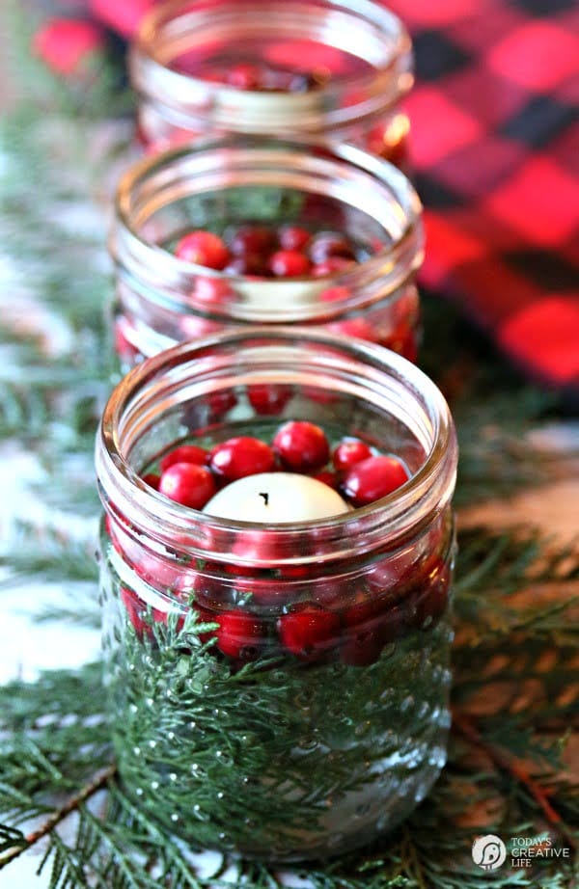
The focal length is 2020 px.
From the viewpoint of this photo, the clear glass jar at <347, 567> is forty-five centimetres away.
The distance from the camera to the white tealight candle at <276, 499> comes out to forty-seven centimetres.
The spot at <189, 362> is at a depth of fifty centimetres.
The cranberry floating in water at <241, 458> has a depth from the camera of forty-nine centimetres.
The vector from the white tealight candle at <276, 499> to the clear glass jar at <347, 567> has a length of three centimetres.
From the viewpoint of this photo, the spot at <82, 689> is fifty-four centimetres away.
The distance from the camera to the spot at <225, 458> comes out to forty-nine centimetres.
